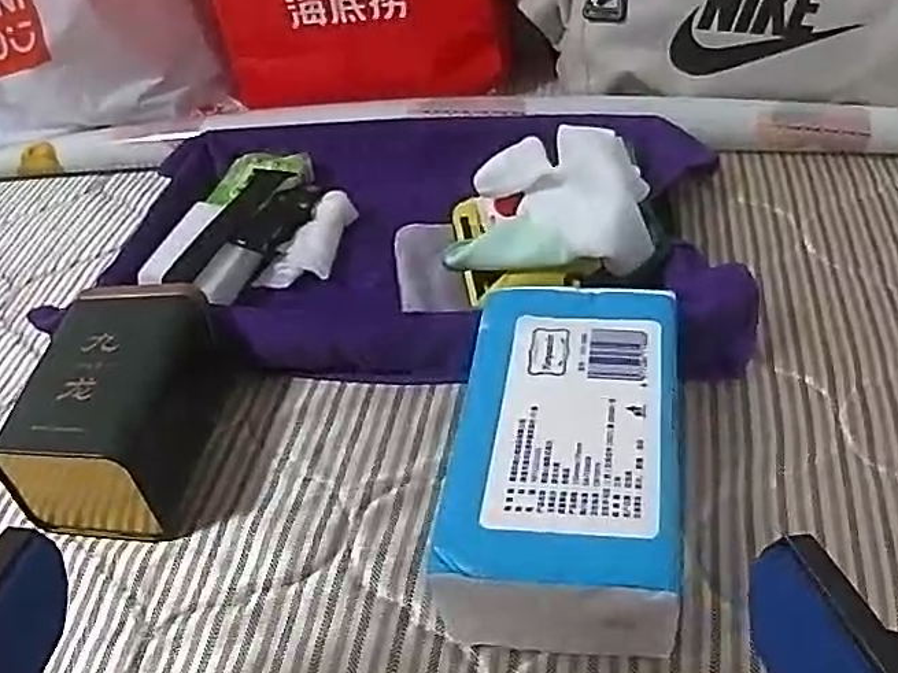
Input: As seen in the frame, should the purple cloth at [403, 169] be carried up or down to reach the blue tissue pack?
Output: down
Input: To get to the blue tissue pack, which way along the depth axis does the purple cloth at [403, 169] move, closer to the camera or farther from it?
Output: closer
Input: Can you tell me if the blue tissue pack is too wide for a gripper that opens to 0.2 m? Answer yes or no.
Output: no
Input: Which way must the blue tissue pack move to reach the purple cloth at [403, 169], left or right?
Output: left
